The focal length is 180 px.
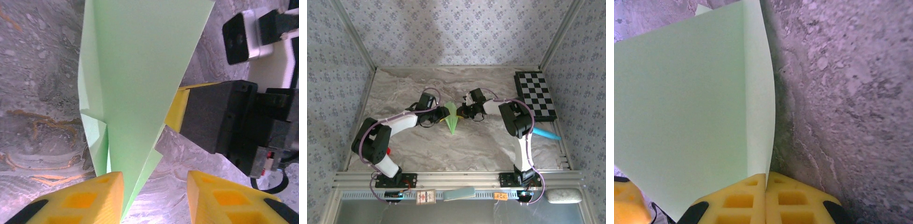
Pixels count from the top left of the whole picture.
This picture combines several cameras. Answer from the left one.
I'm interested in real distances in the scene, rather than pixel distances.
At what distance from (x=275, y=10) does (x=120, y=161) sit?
0.160 metres

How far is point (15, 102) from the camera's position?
10.3 centimetres

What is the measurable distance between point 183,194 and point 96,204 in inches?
8.00

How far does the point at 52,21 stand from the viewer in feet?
0.357

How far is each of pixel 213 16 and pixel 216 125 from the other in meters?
0.151

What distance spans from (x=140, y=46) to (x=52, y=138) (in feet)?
0.269

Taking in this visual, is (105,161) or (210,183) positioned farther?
(105,161)

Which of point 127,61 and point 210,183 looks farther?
point 127,61

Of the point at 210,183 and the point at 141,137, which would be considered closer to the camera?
the point at 210,183

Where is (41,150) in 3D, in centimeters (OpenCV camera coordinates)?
(-7.1, 2.5, 11.7)

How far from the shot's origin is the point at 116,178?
80mm

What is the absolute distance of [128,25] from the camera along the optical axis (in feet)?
0.338

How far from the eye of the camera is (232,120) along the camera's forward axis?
14.8cm

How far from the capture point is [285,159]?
15.7 centimetres

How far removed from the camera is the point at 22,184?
112mm

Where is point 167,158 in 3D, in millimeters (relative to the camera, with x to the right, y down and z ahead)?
(18, 52, 206)

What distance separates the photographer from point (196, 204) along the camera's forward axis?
0.074 m
